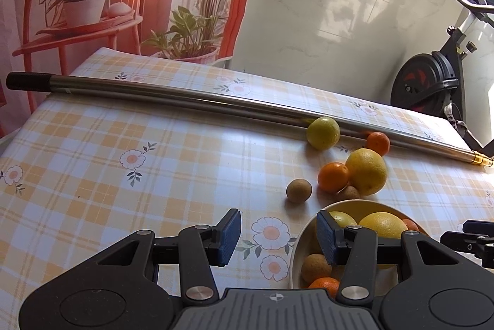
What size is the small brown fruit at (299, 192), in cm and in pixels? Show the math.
Physical size ≈ 2.7 cm
Endpoints: (299, 178), (299, 203)
Size in pixels = 203 - 178 = 25 px
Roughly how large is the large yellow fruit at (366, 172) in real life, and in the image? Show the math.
Physical size ≈ 6.0 cm
Endpoints: (362, 148), (371, 194)
Size in pixels = sqrt((371 - 362)^2 + (194 - 148)^2) = 47 px
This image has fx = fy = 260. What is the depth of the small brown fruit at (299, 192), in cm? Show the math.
Distance = focal length * physical size / size in pixels = 260 * 2.7 / 25 = 28.1 cm
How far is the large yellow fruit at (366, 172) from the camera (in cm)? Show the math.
Distance = focal length * physical size / size in pixels = 260 * 6.0 / 47 = 33.2 cm
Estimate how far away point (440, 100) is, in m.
1.087
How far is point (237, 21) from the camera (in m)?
1.089
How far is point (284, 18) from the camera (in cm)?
129.4
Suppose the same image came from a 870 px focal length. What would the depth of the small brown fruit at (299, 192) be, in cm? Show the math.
Distance = focal length * physical size / size in pixels = 870 * 2.7 / 25 = 94.0 cm
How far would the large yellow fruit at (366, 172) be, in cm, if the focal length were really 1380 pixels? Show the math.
Distance = focal length * physical size / size in pixels = 1380 * 6.0 / 47 = 176.2 cm
